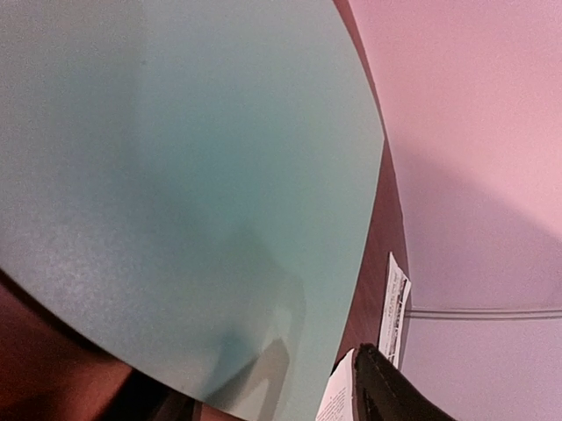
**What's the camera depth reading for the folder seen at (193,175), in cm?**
About 8.2 cm

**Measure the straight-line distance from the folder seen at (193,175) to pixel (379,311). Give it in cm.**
About 38.2 cm

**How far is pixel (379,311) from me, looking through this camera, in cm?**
About 38.7 cm

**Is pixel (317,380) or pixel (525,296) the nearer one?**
Pixel (317,380)

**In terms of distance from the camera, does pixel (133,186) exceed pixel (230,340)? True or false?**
False

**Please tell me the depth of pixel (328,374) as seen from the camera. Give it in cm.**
About 15.9 cm

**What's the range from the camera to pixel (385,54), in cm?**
About 38.0 cm

